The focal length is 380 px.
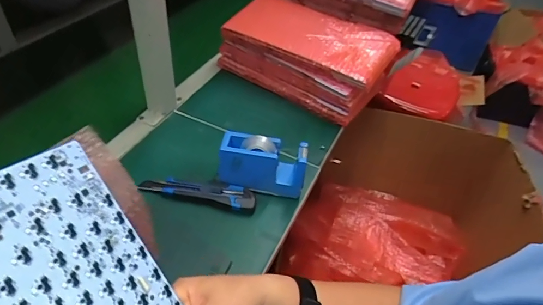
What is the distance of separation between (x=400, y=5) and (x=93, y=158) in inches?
26.93

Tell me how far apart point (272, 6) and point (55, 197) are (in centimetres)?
63.9

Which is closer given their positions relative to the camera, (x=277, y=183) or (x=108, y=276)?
(x=108, y=276)

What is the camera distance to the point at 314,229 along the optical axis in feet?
3.717

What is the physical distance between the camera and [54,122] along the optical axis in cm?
90.1

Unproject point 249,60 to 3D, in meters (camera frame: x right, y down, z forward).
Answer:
(-0.047, -0.195, 0.795)

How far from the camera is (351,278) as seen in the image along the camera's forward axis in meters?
1.077

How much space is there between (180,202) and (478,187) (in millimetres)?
927

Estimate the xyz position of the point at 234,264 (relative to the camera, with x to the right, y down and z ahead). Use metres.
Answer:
(-0.057, 0.173, 0.581)

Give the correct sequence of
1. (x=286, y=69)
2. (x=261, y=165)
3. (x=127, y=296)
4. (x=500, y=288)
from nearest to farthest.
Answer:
(x=500, y=288), (x=127, y=296), (x=261, y=165), (x=286, y=69)

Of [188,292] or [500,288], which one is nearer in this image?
[500,288]

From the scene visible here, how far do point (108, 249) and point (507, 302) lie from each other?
30.8 centimetres

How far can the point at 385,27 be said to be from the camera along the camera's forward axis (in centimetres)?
83.4

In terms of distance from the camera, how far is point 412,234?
1149 millimetres

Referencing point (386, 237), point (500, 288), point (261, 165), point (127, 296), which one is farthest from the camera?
point (386, 237)

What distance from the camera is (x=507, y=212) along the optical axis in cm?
114.4

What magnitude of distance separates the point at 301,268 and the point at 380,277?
9.06 inches

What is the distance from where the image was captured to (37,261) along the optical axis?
27.3cm

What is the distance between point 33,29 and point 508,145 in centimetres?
124.4

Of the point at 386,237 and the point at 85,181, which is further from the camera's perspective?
the point at 386,237

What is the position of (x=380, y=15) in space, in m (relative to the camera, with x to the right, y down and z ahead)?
(0.231, -0.291, 0.814)

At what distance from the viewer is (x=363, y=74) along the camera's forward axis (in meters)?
0.686

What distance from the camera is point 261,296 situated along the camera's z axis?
0.374 meters
